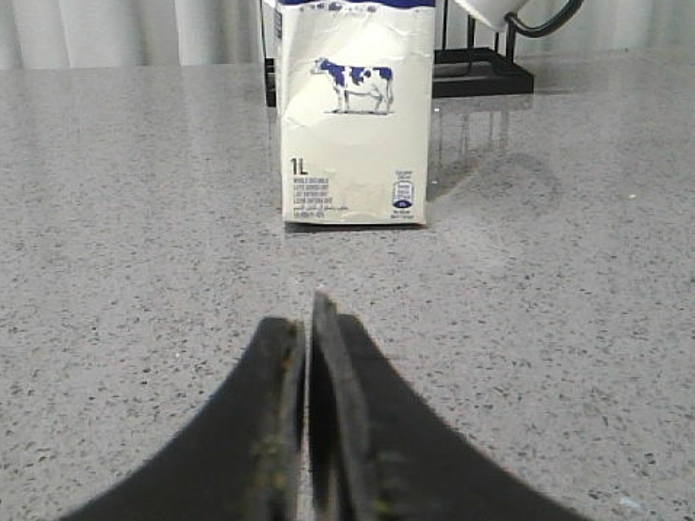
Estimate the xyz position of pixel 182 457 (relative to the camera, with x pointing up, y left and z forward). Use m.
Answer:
(-0.020, 0.017, 0.074)

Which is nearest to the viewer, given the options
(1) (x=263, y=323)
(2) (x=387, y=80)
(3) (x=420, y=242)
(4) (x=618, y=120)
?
(1) (x=263, y=323)

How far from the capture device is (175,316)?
29.5 centimetres

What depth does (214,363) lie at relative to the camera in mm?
265

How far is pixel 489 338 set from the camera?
10.97 inches

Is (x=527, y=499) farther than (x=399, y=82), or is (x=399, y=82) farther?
(x=399, y=82)

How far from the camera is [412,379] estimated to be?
25.7cm

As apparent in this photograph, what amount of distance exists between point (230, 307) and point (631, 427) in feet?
0.509

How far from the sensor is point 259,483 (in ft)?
0.228

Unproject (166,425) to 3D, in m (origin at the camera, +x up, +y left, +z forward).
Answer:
(-0.053, 0.059, 0.236)

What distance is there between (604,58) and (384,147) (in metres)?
0.461

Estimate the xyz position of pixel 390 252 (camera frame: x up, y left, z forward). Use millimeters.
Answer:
(4, -20, 342)

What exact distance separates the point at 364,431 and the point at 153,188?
367 millimetres

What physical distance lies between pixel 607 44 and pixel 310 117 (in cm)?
54.3

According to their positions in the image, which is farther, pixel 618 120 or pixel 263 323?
pixel 618 120

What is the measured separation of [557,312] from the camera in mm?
293

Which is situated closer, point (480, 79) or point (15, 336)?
point (15, 336)

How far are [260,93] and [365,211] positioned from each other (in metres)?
0.298

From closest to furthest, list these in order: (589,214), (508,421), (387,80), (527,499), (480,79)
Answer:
(527,499), (508,421), (387,80), (589,214), (480,79)

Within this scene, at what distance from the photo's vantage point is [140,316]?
0.968 ft

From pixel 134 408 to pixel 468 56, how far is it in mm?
531

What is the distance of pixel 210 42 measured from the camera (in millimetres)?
726

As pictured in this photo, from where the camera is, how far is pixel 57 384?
0.837ft
